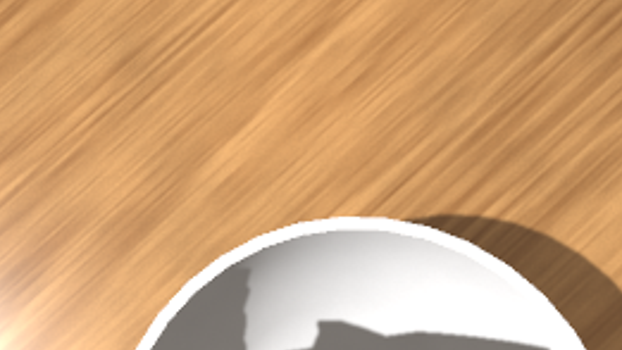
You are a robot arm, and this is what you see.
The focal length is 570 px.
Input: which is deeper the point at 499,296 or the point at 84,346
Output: The point at 84,346 sits farther back.
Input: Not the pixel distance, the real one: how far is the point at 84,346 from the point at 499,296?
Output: I get 0.116 m.
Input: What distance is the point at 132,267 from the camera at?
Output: Roughly 0.165 m from the viewpoint.
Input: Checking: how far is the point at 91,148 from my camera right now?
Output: 0.174 m.
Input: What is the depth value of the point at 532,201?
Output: That's 0.171 m.
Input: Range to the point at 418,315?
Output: Its depth is about 0.153 m.
